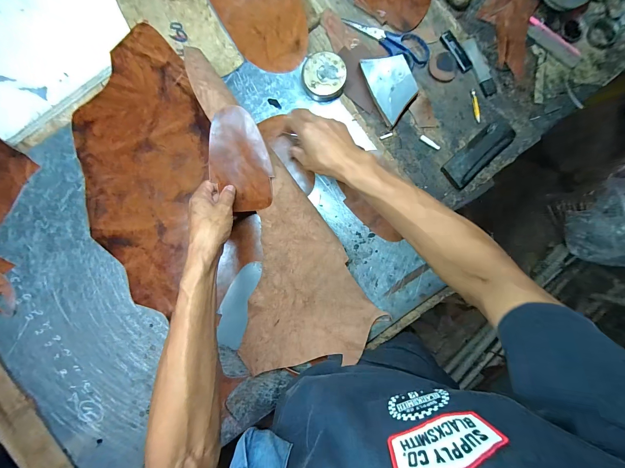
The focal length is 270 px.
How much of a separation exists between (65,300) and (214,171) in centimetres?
36.3

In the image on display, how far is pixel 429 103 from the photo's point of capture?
19.74 inches

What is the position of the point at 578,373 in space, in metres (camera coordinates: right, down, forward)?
(0.192, 0.101, 0.193)

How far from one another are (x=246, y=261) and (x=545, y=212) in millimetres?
1567

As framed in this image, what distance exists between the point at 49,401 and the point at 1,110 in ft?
1.681

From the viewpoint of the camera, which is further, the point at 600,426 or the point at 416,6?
the point at 416,6

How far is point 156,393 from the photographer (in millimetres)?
288

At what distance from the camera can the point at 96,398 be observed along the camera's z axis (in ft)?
1.552

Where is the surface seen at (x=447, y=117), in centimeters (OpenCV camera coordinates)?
(25.8, -22.1, 50.9)

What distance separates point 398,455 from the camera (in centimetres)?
20.2

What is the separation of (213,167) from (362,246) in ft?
0.917

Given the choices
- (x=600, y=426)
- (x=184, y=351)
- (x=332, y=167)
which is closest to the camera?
(x=600, y=426)

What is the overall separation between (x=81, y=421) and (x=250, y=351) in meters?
0.320

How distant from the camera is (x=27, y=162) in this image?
0.472 metres

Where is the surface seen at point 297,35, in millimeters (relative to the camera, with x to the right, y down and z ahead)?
(-27, -357, 480)

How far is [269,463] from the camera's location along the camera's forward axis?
0.819 ft

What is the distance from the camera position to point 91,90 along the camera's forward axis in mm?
479

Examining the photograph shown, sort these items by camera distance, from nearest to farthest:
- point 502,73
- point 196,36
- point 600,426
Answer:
point 600,426 < point 196,36 < point 502,73

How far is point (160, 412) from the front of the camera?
0.909 ft

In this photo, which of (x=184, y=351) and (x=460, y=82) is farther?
(x=460, y=82)

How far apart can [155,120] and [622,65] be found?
0.898m

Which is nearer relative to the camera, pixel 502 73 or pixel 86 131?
pixel 86 131

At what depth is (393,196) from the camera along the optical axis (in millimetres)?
352
